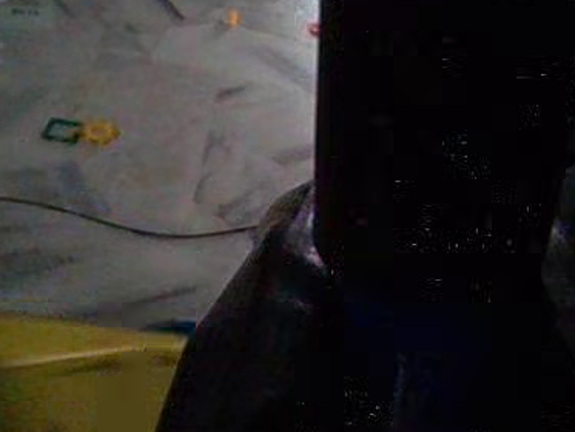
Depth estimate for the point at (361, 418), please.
Depth: 2.9 inches.
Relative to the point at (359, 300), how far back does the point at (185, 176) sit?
Just about 46.5 inches.
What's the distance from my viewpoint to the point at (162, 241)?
Approximately 43.9 inches.
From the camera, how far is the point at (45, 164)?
It's about 47.2 inches away.
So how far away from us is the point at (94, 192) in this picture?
Somewhere near 46.2 inches.
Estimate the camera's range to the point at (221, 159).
Its depth is about 51.5 inches.
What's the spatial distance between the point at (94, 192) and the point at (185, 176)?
Best guess: 6.7 inches.
